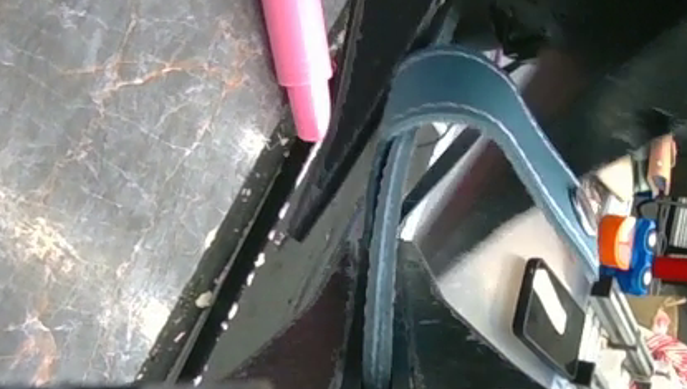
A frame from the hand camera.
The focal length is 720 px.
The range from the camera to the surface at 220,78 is 39.1 centimetres.
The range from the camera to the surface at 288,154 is 43.6 centimetres.
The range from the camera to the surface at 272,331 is 43.1 centimetres.
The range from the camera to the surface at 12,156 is 30.4 centimetres.
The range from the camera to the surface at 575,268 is 81.7 centimetres.
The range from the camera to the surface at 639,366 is 100.1 centimetres.
